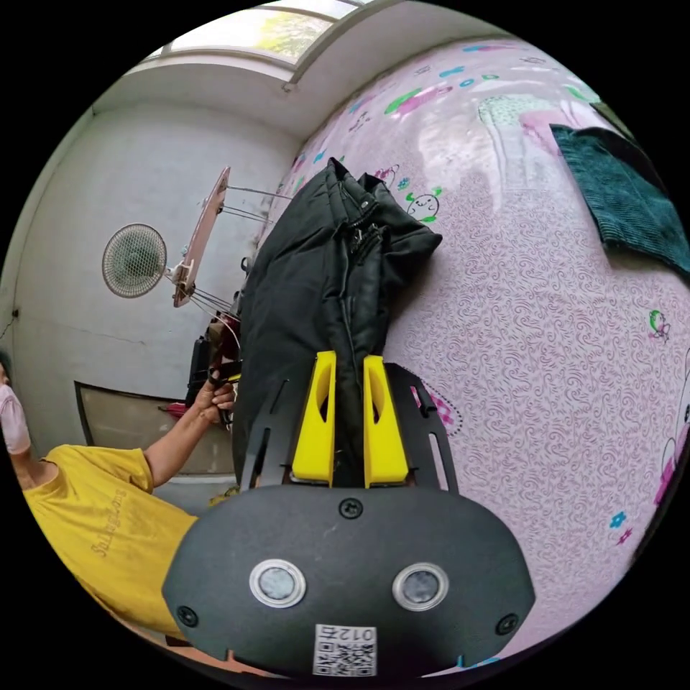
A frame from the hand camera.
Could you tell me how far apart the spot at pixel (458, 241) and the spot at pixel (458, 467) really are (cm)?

21.7 centimeters

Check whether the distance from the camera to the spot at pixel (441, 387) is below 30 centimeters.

Yes

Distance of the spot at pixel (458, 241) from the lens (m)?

0.172 meters

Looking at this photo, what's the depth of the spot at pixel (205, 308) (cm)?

134.0 centimeters

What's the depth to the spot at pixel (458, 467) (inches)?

5.4 inches

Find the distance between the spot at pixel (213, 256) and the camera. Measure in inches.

50.6 inches

